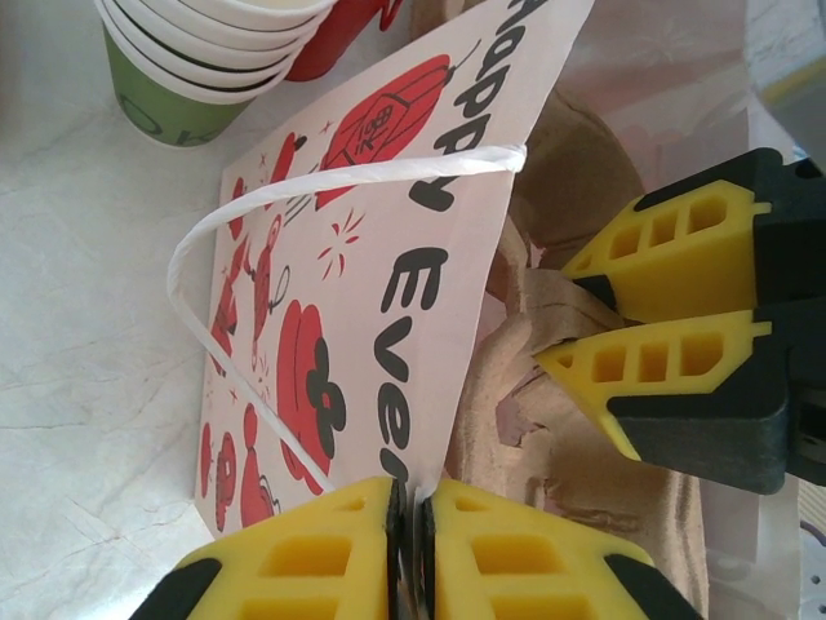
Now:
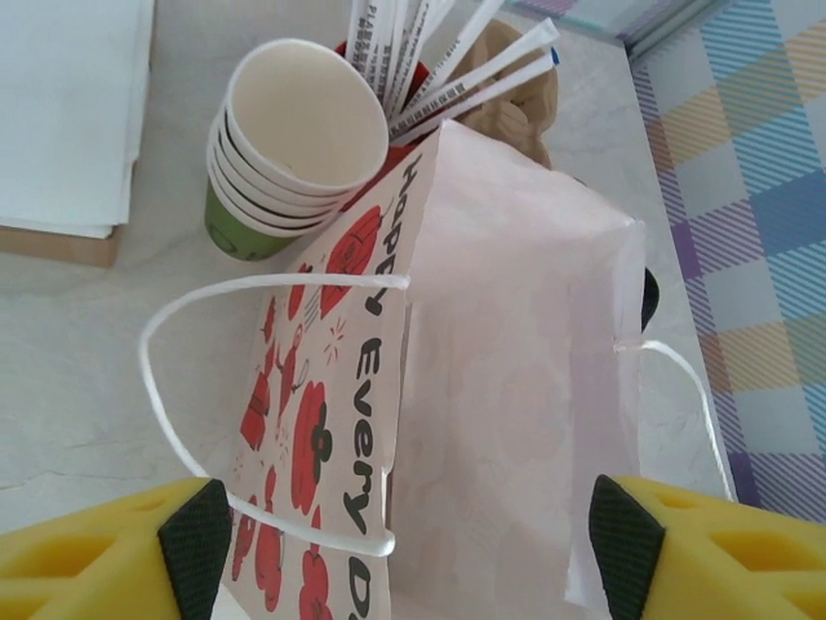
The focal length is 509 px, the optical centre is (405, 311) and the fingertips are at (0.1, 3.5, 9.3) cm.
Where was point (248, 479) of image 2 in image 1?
[220, 411]
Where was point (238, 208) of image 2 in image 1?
[156, 66]
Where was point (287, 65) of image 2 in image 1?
out of view
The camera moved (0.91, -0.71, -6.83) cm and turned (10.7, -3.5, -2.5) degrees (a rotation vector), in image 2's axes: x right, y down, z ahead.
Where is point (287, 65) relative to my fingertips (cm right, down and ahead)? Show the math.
Same point in image 1: out of view, so can't triangulate
Estimated depth ≈ 28.0 cm
Right of the camera ≈ -6.6 cm
Down from the camera ≈ -13.7 cm
From the fingertips = (right, down, depth) − fingertips = (-6.6, -13.7, 28.0) − (0.1, 3.5, 9.3) = (-6.7, -17.2, 18.7) cm
Between the fingers? no
